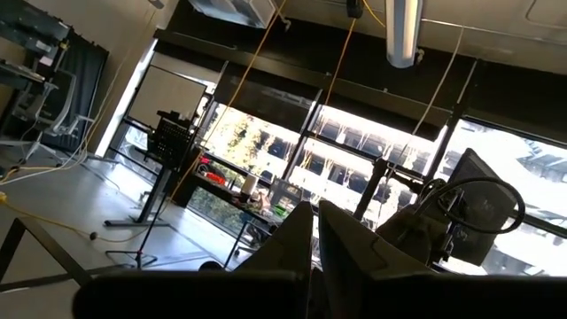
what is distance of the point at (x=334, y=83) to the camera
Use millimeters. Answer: Approximately 3440 mm.
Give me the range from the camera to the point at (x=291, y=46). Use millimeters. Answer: Approximately 3691 mm.
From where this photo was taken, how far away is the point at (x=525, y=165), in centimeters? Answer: Approximately 286.3 cm.
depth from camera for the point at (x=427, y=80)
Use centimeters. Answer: Approximately 309.3 cm.
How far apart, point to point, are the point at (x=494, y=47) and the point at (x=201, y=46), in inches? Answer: Approximately 140.4 in.
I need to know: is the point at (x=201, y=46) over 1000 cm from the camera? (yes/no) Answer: No.
